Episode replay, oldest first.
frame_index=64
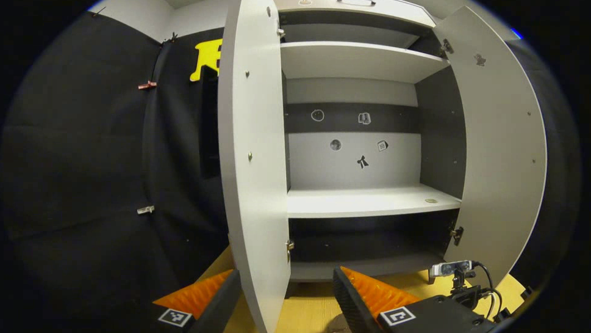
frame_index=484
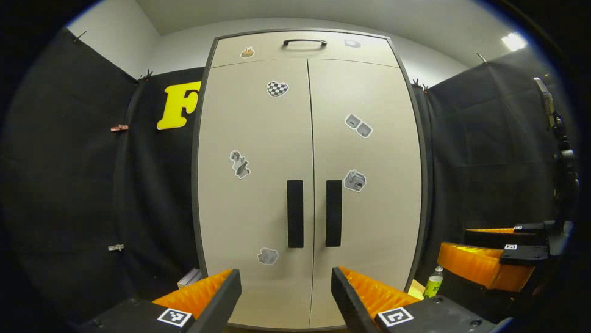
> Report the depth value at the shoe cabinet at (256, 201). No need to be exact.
39 cm.
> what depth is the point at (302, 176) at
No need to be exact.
39 cm.
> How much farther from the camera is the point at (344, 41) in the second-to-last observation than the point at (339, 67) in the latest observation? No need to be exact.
16 cm.
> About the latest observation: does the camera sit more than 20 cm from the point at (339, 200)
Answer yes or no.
Yes.
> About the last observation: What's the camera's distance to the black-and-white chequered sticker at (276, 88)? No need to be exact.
42 cm.
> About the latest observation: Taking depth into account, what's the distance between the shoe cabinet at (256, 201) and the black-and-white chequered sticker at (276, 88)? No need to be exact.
29 cm.
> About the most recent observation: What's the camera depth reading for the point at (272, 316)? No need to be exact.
35 cm.
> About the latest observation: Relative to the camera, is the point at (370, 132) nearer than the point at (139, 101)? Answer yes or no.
Yes.
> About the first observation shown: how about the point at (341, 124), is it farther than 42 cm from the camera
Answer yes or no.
Yes.
